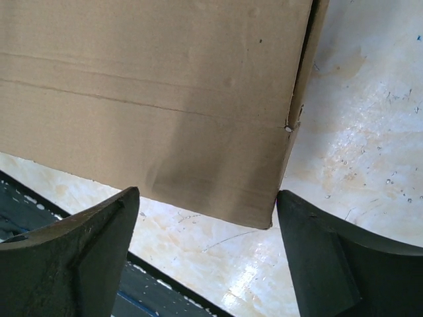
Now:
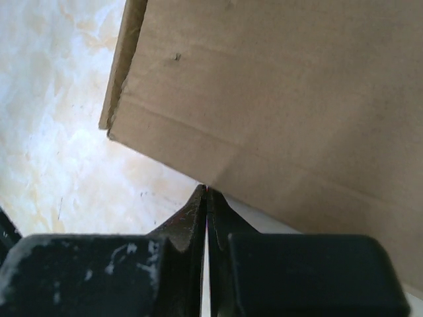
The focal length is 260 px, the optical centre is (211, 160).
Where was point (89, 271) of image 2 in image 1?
on the gripper
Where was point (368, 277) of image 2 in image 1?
on the gripper
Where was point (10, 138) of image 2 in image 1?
out of view
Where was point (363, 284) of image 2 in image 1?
on the gripper
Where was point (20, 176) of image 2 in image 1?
out of view
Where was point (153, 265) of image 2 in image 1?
on the gripper
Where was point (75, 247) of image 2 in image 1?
on the gripper
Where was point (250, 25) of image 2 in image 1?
out of view
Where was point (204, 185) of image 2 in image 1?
on the gripper
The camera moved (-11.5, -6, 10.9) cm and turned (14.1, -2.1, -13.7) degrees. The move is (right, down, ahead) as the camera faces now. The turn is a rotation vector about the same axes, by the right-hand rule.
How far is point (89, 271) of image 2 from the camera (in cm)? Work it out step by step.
Same point in image 1: it moves with the camera, so can't triangulate
Depth ≈ 3.1 cm
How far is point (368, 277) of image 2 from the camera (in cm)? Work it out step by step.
Same point in image 1: it moves with the camera, so can't triangulate
Depth ≈ 3.2 cm
